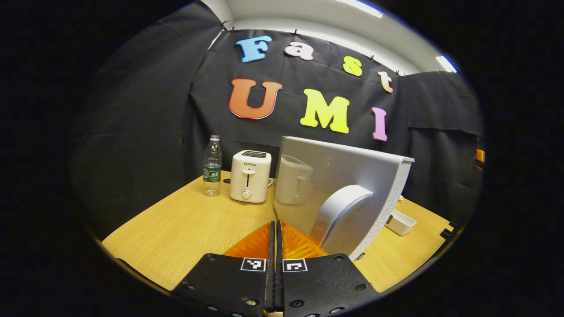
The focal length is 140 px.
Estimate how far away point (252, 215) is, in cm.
35.7
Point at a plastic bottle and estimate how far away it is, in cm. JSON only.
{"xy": [212, 154], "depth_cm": 39.8}
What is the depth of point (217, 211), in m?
0.335
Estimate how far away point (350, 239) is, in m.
0.104
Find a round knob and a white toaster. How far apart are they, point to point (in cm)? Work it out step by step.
Round knob: at (245, 194), depth: about 40.5 cm
White toaster: at (251, 161), depth: about 39.7 cm
Gap across the image: about 11.5 cm
Depth gap = 40.5 - 39.7 = 0.8 cm
Total distance = sqrt(gap across the image^2 + depth gap^2) = sqrt(11.5^2 + 0.8^2) = 11.5 cm
